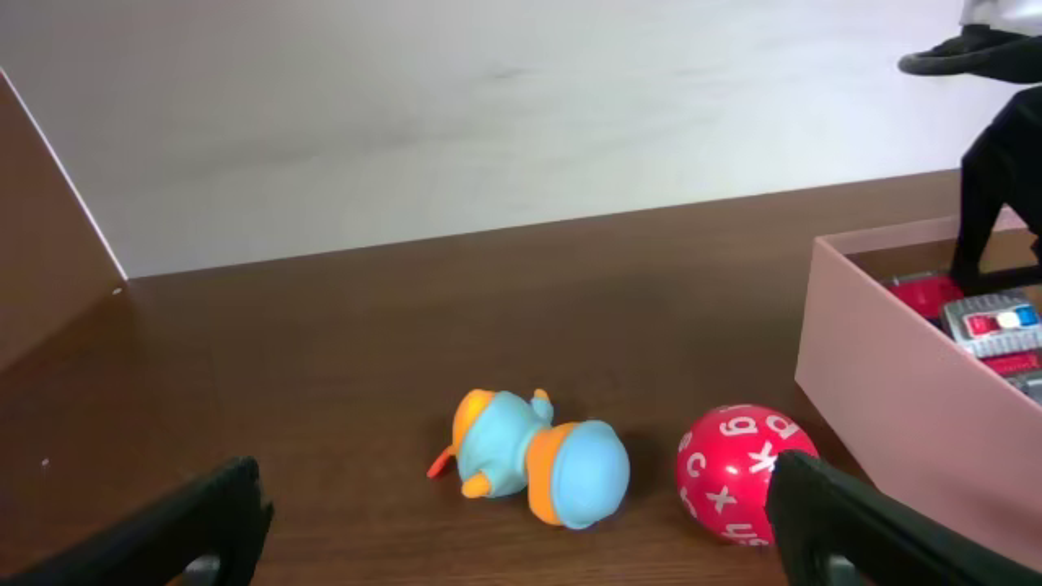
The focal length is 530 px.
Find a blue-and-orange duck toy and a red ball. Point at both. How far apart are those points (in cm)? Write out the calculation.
Blue-and-orange duck toy: pixel (565, 461), depth ≈ 25.3 cm
Red ball: pixel (733, 445), depth ≈ 23.7 cm
Offset in the image plane ≈ 7.5 cm
Depth offset = 25.3 − 23.7 = 1.6 cm
Straight-line distance = √(offset in the image plane² + depth offset²) = √(7.5² + 1.6²) = 7.7 cm
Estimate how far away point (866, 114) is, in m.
0.556
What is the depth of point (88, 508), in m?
0.338
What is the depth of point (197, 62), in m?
0.546
